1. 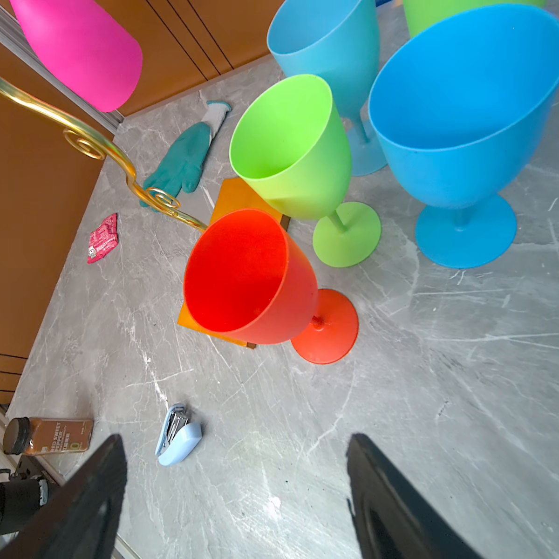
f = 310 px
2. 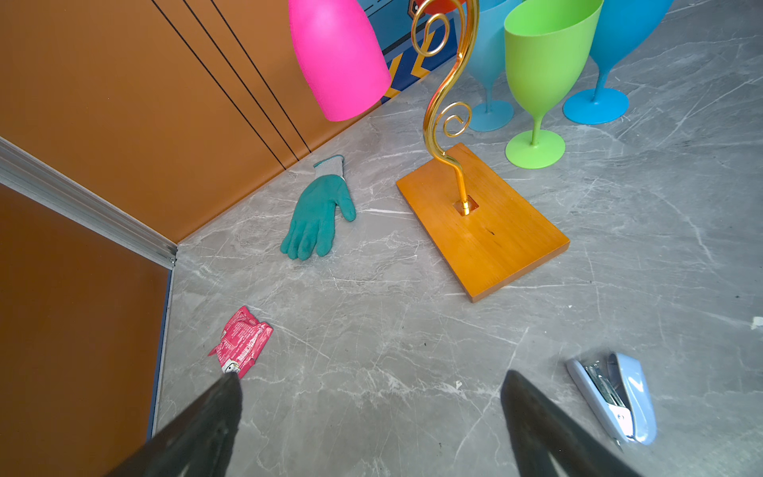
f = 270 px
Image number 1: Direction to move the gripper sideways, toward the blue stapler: left.
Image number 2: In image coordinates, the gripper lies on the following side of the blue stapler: left.
